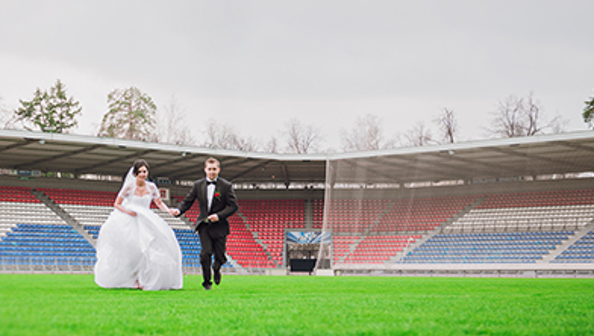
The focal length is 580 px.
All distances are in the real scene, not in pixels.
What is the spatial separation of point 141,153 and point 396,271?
14186 millimetres

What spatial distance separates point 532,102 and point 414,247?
2468 centimetres

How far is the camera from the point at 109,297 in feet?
23.1

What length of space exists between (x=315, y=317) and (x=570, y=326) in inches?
92.1

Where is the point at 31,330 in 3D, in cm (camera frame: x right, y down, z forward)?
(-178, 110, 361)

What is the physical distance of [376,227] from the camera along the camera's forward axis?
30.9 meters

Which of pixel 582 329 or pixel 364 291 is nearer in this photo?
pixel 582 329

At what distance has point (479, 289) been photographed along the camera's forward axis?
14.2m

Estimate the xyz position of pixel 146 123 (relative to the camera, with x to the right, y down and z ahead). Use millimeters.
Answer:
(-13172, -3878, 48985)

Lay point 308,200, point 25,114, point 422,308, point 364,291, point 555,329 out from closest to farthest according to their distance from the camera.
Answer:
point 555,329 < point 422,308 < point 364,291 < point 308,200 < point 25,114

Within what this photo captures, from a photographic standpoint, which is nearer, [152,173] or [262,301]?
[262,301]

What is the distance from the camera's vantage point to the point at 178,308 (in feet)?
20.0

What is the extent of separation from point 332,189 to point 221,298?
2134 cm

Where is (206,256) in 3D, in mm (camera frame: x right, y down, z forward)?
(-1798, 1745, 11209)

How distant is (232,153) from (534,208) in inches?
661

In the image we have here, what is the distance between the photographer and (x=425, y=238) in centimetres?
3338

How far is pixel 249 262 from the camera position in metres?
33.4

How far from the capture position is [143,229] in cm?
935

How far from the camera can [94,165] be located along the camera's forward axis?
29.8 meters

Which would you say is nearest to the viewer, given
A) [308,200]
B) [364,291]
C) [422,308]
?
[422,308]

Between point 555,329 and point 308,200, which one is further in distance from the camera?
point 308,200

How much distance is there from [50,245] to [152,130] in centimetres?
2367

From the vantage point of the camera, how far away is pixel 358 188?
2943 centimetres
